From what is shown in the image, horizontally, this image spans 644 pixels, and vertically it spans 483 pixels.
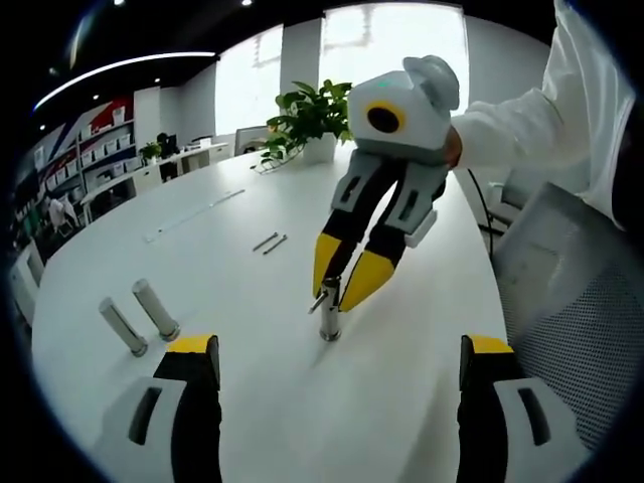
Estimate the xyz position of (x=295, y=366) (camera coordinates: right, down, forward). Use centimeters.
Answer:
(-3.3, 9.8, 15.1)

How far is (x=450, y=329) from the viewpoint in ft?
0.59

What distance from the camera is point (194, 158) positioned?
268.8 cm

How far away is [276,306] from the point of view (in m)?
0.20

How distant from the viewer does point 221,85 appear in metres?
2.77

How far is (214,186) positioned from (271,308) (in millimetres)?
552

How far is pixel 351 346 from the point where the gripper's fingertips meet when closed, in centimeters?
6.2

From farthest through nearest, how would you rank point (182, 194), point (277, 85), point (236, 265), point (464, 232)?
point (277, 85) > point (182, 194) > point (464, 232) > point (236, 265)

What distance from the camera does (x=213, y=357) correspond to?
81mm

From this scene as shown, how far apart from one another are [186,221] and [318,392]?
416mm

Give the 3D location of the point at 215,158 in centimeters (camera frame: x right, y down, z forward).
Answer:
(-180.0, -130.9, 262.1)

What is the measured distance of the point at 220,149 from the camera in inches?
103.88

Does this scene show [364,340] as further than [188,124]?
No

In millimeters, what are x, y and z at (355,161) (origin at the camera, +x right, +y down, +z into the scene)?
(17, -74, 176)

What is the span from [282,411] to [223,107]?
4.50 m

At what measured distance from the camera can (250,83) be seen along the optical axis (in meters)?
2.57

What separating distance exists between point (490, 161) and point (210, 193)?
0.63 metres

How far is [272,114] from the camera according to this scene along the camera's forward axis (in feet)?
8.96

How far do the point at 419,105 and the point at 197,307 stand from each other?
27.2cm

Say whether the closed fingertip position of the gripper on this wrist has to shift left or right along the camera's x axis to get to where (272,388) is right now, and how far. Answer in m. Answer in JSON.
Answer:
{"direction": "left", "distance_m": 0.053}

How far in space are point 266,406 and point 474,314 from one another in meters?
0.22

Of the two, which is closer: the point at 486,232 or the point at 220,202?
the point at 220,202

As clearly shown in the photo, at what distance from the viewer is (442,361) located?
0.15 metres

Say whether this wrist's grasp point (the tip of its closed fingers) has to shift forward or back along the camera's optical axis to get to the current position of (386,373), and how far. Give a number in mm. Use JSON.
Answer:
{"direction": "forward", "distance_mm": 31}

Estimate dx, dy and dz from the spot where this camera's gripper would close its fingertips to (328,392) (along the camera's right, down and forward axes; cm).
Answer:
(-0.9, 5.2, 1.7)

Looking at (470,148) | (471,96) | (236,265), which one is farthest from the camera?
(471,96)

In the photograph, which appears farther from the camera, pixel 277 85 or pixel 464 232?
pixel 277 85
